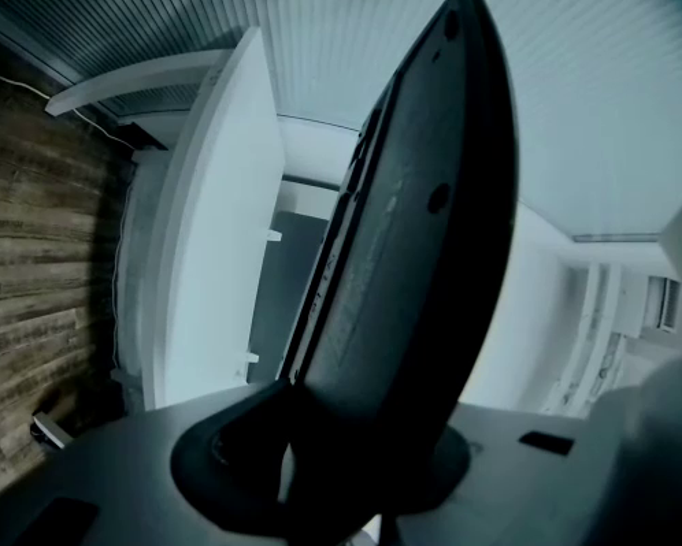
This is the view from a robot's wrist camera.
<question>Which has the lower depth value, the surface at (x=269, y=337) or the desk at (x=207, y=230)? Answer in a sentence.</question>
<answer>Comparing how far the surface at (x=269, y=337) and the desk at (x=207, y=230) are from the camera, the nearer is the desk at (x=207, y=230).</answer>
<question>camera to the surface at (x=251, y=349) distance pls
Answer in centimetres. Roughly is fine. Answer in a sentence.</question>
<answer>Along the camera's viewing axis, the surface at (x=251, y=349) is 79 cm out.</answer>
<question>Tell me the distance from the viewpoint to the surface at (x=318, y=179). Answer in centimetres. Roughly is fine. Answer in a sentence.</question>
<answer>In this image, the depth of the surface at (x=318, y=179) is roughly 102 cm.</answer>
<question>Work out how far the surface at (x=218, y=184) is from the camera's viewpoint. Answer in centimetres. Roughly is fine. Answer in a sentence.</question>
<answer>In this image, the depth of the surface at (x=218, y=184) is roughly 33 cm.</answer>
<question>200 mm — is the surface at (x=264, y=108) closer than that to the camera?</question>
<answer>no</answer>
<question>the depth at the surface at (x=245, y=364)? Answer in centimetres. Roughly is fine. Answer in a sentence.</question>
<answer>Along the camera's viewing axis, the surface at (x=245, y=364) is 78 cm out.</answer>
